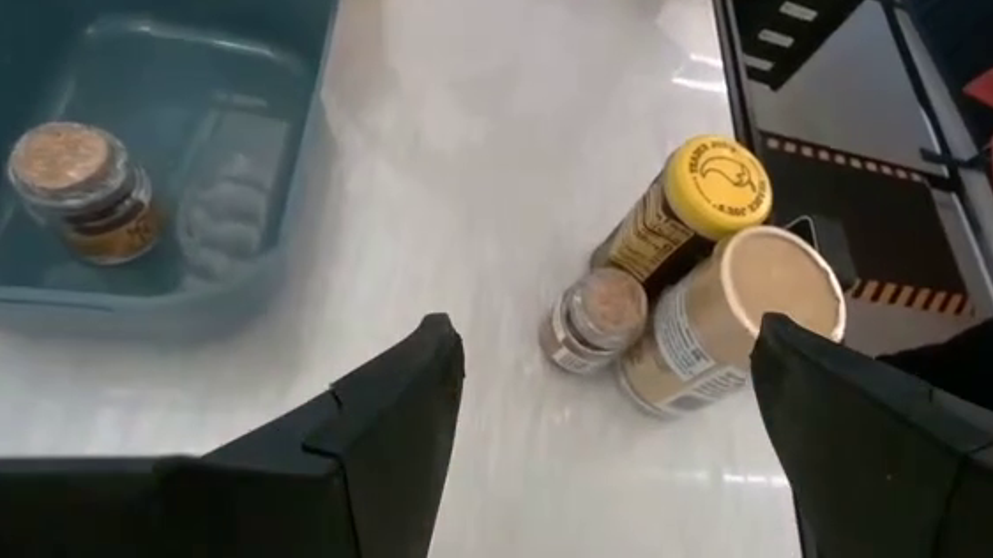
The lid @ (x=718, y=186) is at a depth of 246 mm.
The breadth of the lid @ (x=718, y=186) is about 45 mm.
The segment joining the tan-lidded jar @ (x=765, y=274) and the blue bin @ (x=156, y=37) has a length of 334 mm.
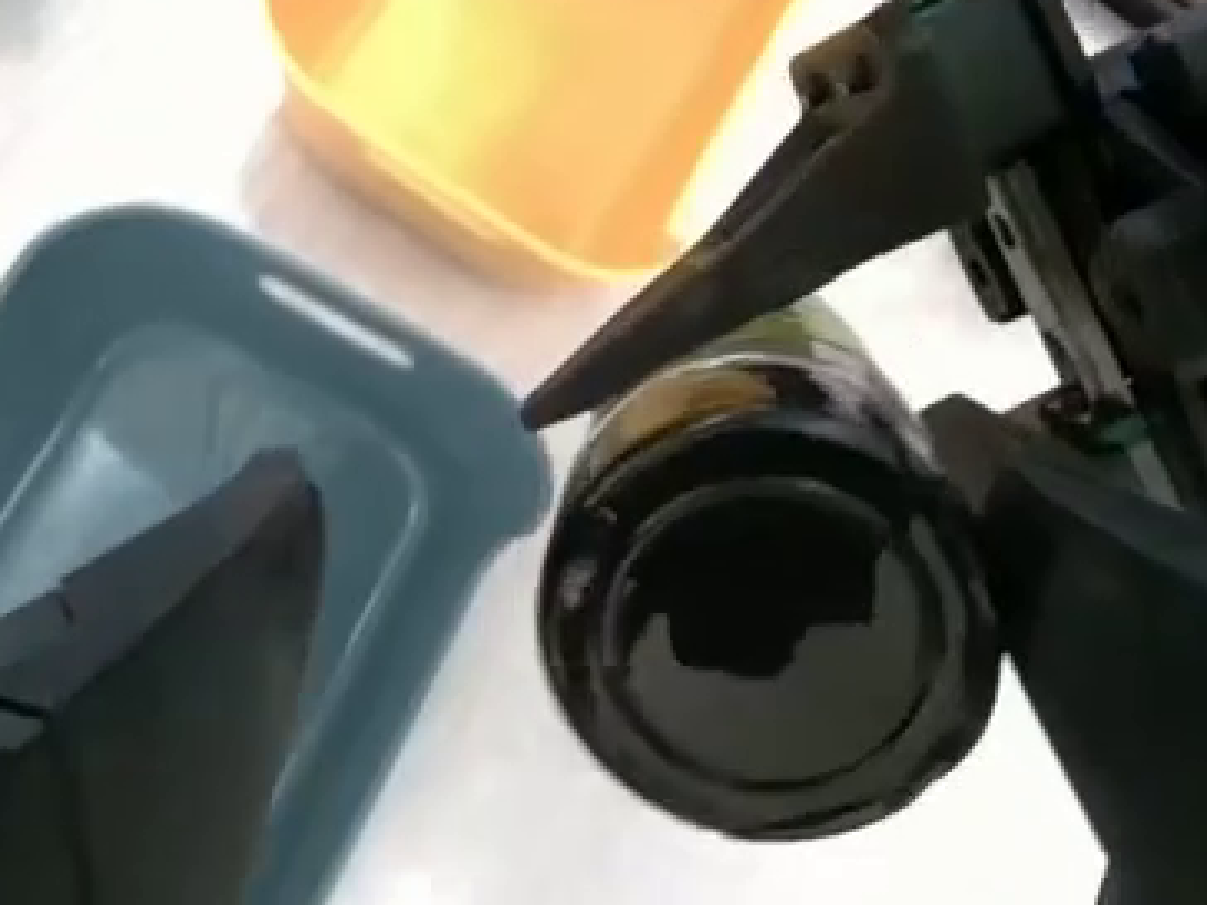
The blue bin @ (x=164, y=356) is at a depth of 323 mm.
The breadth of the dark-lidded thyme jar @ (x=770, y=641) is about 40 mm.
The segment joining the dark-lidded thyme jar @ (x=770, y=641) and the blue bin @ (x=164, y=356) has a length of 266 mm.
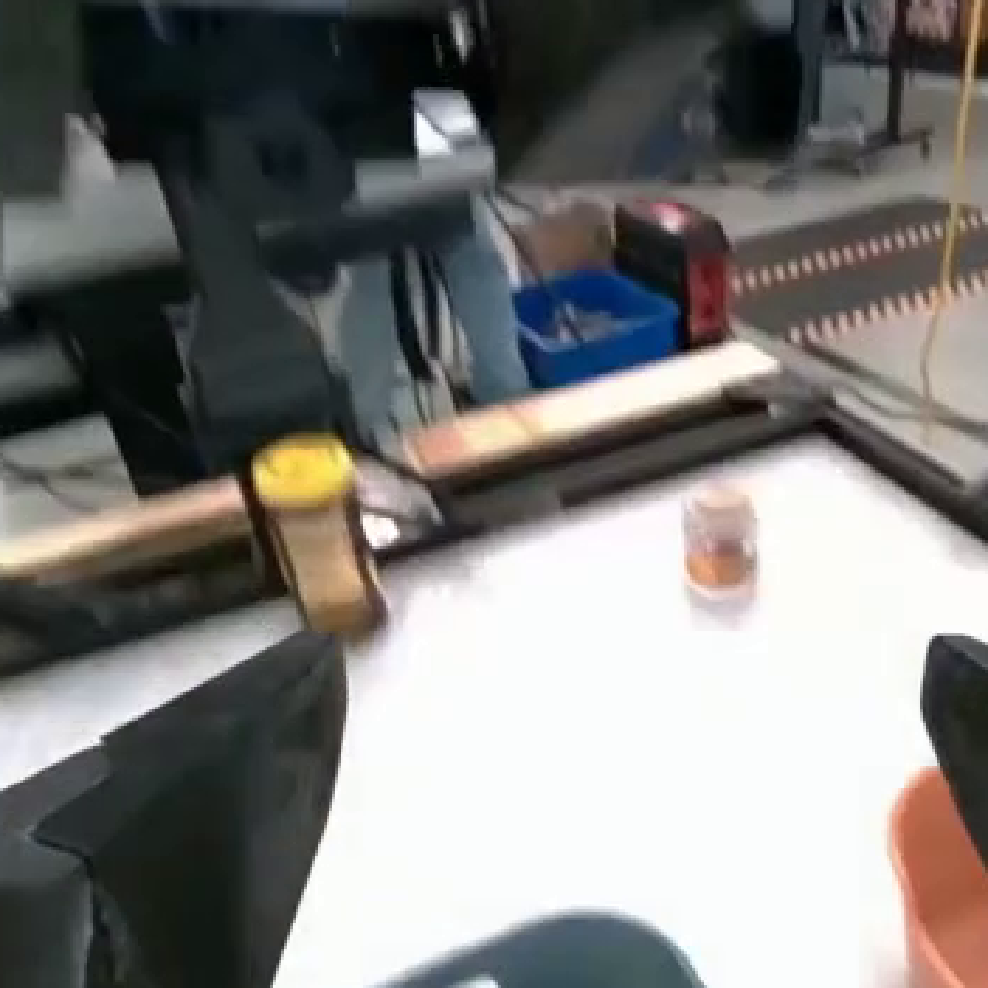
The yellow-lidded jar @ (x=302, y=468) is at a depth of 483 mm.
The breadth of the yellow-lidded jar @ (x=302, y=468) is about 44 mm.
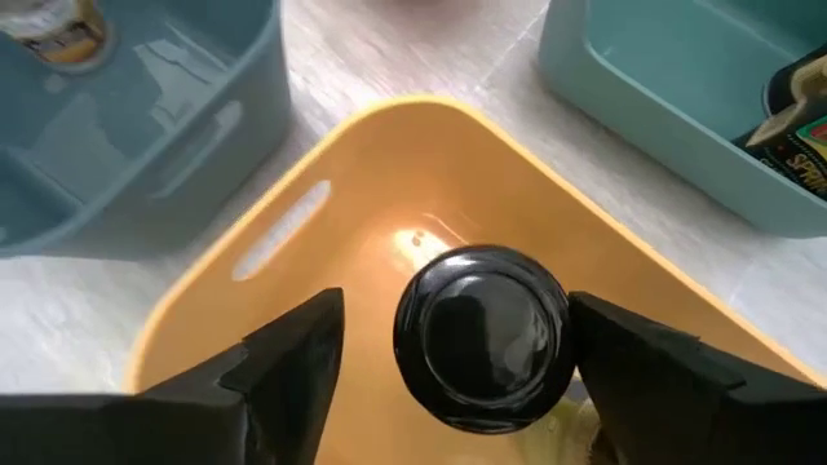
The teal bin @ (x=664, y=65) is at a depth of 249 mm.
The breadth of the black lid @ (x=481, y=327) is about 42 mm.
